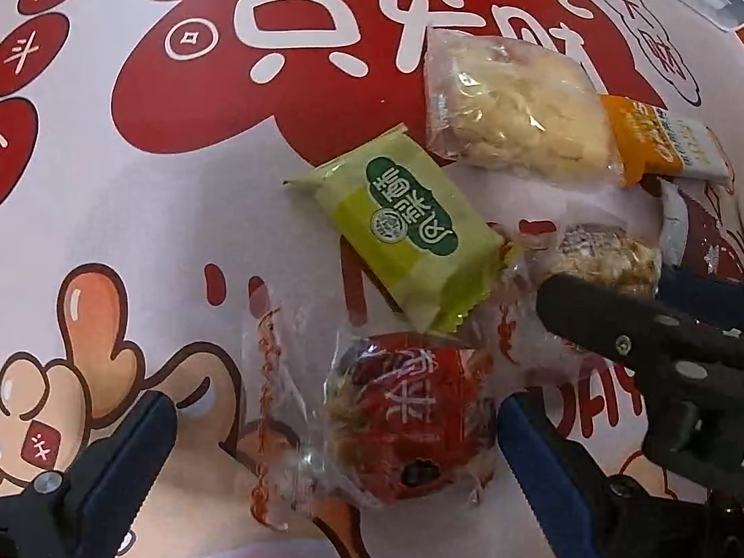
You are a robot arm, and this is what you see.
longest dimension the green packet near [411, 225]
Answer:
2.5 in
Find the depth of the green packet near [411, 225].
Answer:
5.0 in
